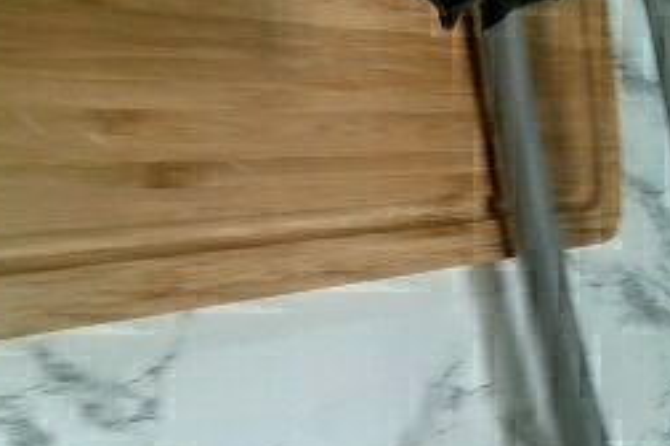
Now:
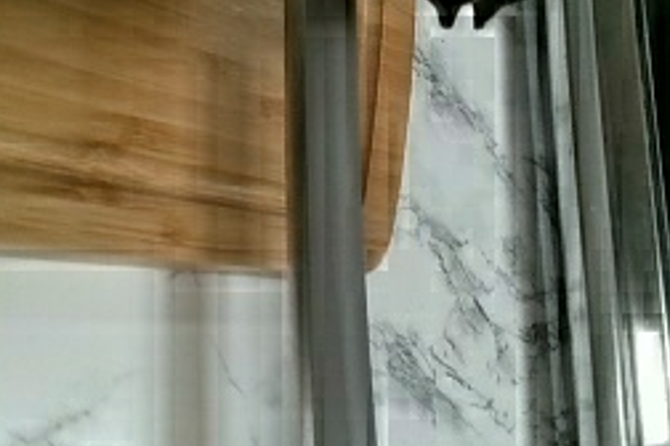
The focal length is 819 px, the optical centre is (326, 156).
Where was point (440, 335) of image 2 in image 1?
[655, 266]
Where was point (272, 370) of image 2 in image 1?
hidden
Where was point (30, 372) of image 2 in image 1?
[424, 342]
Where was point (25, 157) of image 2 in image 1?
[415, 215]
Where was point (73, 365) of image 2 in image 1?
[444, 333]
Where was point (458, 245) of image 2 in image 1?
[658, 194]
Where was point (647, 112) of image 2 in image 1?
out of view
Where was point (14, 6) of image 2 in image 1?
[391, 120]
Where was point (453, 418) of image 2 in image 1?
out of view
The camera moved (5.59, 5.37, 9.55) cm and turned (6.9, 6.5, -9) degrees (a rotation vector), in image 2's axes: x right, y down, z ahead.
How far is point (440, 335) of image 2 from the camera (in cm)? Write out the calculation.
In image 1: (655, 266)
Lens distortion: small
Without the rotation = (655, 266) rotated by (-6.9, -6.5, 9) degrees = (530, 405)
Shift in x = 530 − 440 = 90 px
Pixels from centre = 530 − 326 = 204 px
Depth = (focal length × move right − pixels from centre × move ahead) / shift = (819 × 5.59 − 204 × 9.55) / 90 = (4578.21 − 1948.2) / 90 = 2630.01 / 90 = 29.2 cm
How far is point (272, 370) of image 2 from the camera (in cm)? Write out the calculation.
In image 1: hidden, so can't triangulate
Estimated depth ≈ 23.4 cm
